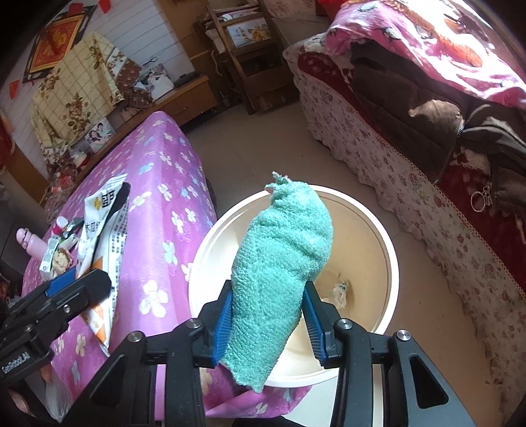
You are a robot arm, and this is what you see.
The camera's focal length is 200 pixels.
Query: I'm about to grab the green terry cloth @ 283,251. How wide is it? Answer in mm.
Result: approx. 40mm
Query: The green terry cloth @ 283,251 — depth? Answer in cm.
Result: approx. 10.3cm
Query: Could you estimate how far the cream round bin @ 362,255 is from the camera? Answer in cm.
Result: approx. 27.5cm
